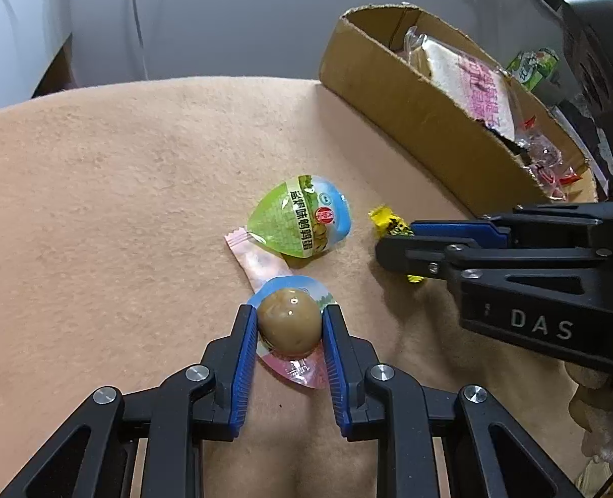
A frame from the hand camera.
Operator: Find the distance between point (264, 481) and the camera. (in meters)
Robot: 0.109
Operator: Say the depth of point (111, 113). (in meters)
Robot: 0.160
Operator: Compute the norm of the vector from point (398, 341) to point (351, 180). (in meters)
Robot: 0.100
Operator: Which one is farther, camera-wise: point (351, 180) or point (398, 341)?
Robot: point (351, 180)
Operator: how far is it point (217, 330) to point (299, 203)
(in meters)
Robot: 0.071
Operator: 0.07 m: is point (299, 203) farther than that from the camera? Yes or no?
Robot: yes
Operator: Give me the range from the camera to point (63, 174). (in meters)
Robot: 0.137
Operator: is point (217, 330) closer than 0.06 m to the camera
Yes or no?
Robot: no
